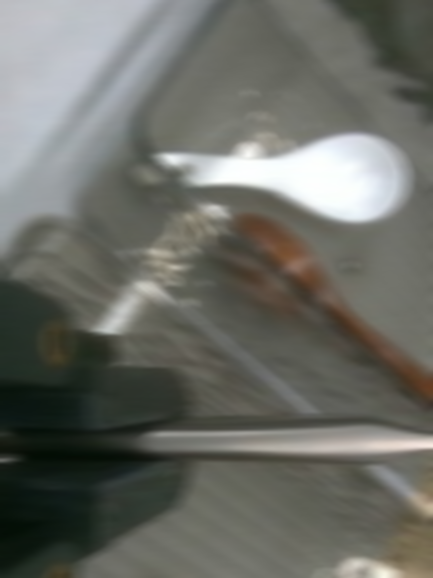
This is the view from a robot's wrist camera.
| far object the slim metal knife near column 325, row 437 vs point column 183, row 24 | point column 183, row 24 |
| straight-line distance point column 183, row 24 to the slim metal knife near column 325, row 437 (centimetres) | 23.6 |
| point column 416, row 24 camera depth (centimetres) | 26.7 |
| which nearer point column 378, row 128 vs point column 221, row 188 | point column 221, row 188 |
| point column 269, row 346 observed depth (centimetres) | 23.3 |
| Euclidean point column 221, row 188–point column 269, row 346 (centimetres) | 7.9 |
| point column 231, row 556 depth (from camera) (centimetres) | 23.8 |
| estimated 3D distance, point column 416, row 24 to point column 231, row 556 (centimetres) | 25.0 |
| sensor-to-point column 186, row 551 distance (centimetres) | 22.8 |
